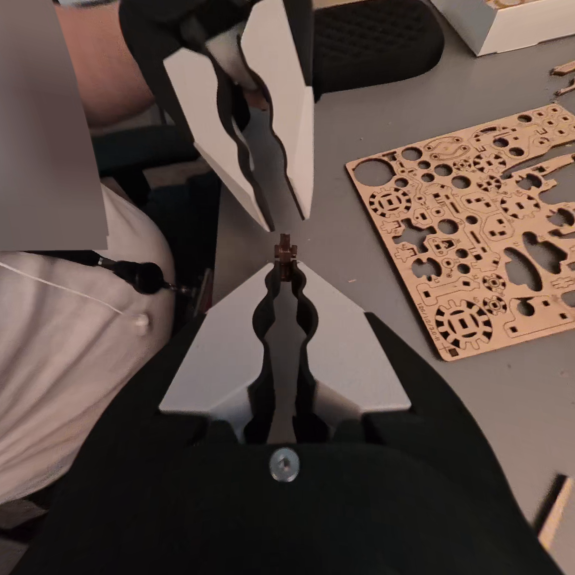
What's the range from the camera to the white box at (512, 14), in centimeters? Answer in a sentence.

From the lens, the white box at (512, 14) is about 21.9 cm away.

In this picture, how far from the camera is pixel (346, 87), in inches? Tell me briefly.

In camera coordinates, pixel (346, 87) has a depth of 9.9 in.

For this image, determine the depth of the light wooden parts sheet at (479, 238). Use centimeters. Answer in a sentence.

The depth of the light wooden parts sheet at (479, 238) is 16.8 cm.

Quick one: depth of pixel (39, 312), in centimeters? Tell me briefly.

The z-distance from the camera to pixel (39, 312) is 17.5 cm.

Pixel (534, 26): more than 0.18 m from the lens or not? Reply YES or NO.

YES

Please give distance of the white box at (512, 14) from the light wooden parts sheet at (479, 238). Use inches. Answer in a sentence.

As the crow flies, the white box at (512, 14) to the light wooden parts sheet at (479, 238) is 8.7 in.

